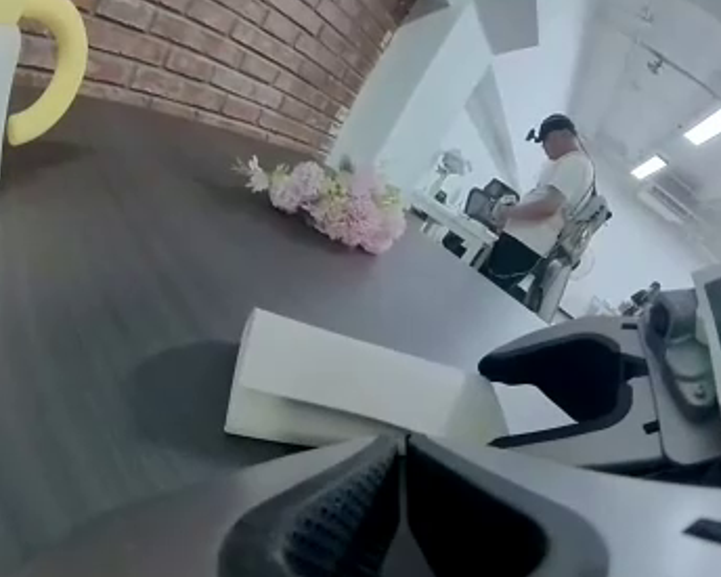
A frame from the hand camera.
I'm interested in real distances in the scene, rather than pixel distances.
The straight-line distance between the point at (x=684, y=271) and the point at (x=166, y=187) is 5466 mm.
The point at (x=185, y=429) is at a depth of 118 mm.
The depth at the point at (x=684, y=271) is 3115 mm.
